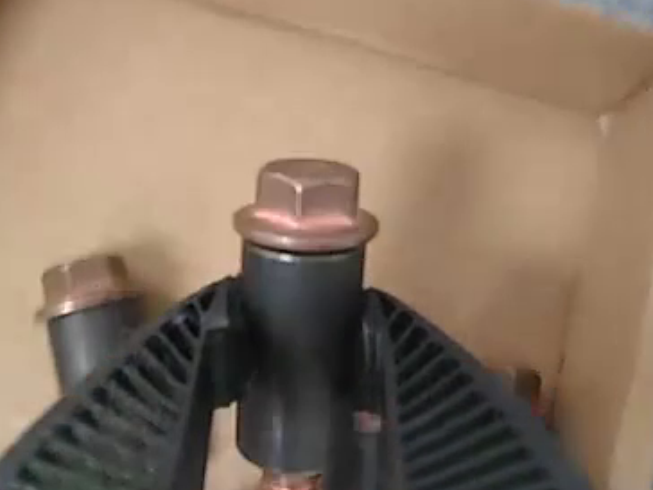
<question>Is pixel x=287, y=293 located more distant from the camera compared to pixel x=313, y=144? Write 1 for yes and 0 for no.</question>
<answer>0</answer>
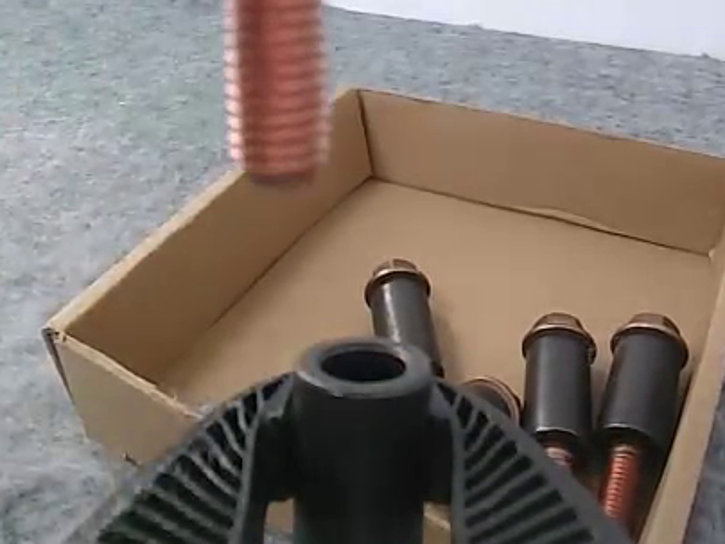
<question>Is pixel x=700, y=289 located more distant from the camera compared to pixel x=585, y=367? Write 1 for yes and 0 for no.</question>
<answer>1</answer>
